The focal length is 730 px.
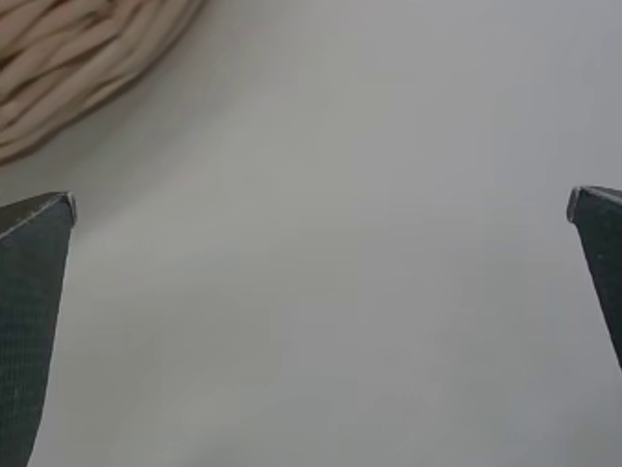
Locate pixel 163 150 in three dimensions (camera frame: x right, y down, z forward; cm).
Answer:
(-4.0, -2.2, 19.3)

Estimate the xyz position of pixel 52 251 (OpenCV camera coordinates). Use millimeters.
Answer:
(-34, 2, 93)

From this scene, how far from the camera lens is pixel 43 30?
6.49 inches

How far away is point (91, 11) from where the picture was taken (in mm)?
169

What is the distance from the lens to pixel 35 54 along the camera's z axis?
16.8 centimetres

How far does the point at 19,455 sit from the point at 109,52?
0.409ft

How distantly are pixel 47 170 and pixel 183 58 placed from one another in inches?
2.05

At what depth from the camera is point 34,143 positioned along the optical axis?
0.670 feet

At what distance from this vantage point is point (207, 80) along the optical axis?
0.672 feet

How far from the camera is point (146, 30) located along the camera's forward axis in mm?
186

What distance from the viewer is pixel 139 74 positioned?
8.30 inches

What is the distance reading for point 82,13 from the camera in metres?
0.168

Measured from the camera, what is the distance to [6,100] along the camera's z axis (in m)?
0.173

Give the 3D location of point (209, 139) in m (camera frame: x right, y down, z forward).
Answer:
(-0.027, -0.025, 0.192)
